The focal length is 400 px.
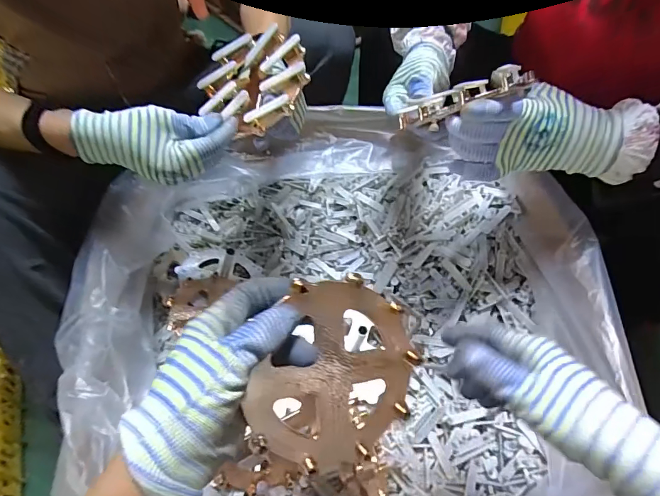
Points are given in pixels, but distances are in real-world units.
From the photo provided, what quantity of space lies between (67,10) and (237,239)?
400 mm

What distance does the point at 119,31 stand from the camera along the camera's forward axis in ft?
2.113

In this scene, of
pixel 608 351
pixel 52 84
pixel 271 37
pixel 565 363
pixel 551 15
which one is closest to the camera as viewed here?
pixel 565 363

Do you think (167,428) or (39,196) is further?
(39,196)

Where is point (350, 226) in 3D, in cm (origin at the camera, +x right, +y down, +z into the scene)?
(3.5, -3.6, 66.9)

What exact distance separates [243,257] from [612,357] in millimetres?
523

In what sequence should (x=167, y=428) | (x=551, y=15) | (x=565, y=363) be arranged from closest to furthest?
(x=167, y=428) < (x=565, y=363) < (x=551, y=15)

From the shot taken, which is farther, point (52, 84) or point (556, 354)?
point (52, 84)

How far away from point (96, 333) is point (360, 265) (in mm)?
382

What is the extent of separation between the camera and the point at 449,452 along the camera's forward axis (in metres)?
0.487

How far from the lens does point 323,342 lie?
277 mm

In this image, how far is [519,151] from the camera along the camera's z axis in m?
0.404

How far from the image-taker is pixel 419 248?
1.983 feet

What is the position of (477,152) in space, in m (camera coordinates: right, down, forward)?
(0.151, -0.098, 0.408)

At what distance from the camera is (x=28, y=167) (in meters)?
0.486

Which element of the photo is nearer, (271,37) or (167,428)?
(167,428)

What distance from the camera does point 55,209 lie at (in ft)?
1.727

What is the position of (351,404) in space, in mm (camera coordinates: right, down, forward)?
(15, 112, 285)

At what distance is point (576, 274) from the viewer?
457mm

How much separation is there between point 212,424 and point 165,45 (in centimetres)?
77.3

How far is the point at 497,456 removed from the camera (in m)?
0.472

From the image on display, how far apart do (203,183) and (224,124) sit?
260 millimetres

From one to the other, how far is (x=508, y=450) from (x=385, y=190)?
0.407 m
